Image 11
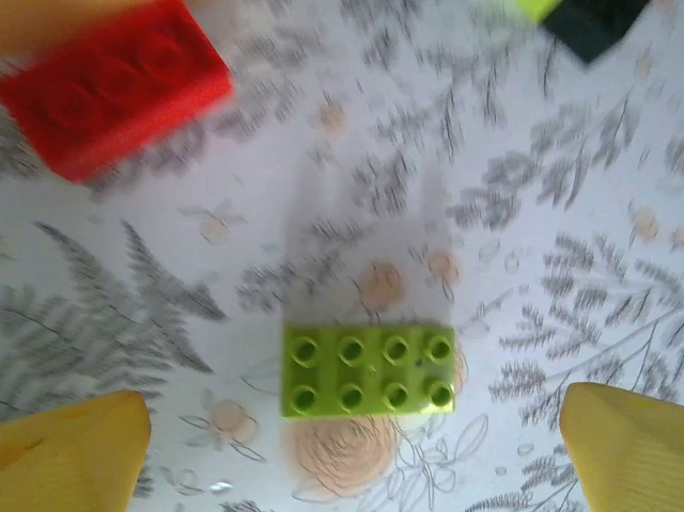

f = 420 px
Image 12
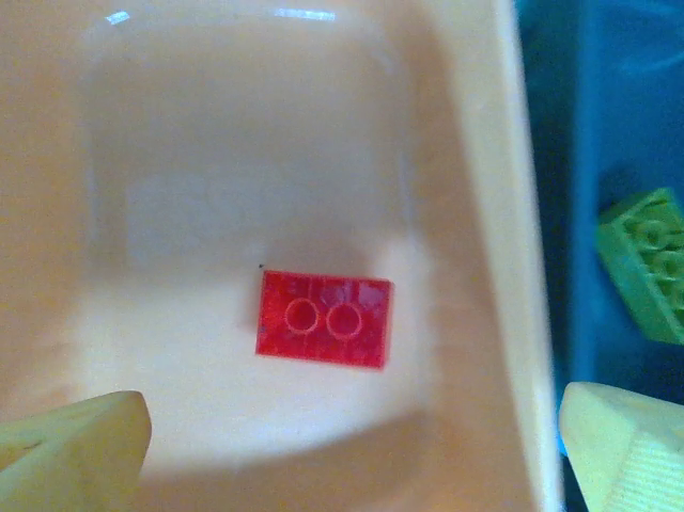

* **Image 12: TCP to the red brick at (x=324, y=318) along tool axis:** 5.5 cm
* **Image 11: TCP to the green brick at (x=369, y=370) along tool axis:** 4.5 cm
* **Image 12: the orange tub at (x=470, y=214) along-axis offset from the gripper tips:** 6.9 cm
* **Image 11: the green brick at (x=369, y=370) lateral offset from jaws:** 0.6 cm to the right
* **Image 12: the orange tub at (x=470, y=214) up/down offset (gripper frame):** 2.2 cm up
